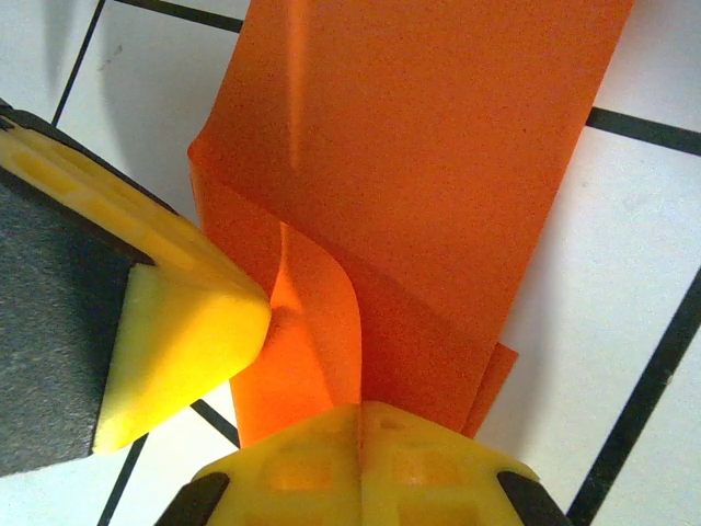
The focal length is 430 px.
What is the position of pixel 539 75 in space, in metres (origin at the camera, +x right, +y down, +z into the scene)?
(0.038, -0.039, 0.087)

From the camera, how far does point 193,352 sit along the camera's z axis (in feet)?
0.264

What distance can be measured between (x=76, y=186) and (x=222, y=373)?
4.5 cm

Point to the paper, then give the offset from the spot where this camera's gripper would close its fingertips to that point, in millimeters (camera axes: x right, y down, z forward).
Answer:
(438, 164), offset (17, -57, 1)

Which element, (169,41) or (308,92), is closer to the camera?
(308,92)

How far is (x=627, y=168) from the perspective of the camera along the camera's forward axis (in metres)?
0.080

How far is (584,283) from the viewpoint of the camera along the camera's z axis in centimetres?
8.1

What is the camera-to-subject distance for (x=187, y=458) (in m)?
0.116

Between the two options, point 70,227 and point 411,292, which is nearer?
point 70,227

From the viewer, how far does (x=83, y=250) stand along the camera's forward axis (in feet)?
0.207

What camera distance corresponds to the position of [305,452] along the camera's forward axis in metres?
0.071

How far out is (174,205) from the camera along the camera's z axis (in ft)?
0.424

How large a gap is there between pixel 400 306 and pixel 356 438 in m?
0.031

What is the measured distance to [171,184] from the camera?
5.14 inches

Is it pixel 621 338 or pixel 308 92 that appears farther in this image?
pixel 308 92

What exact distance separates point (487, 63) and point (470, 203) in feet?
0.100

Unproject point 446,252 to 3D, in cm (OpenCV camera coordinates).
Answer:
(2.0, -0.3, 9.1)

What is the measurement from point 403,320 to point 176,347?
4.6 centimetres
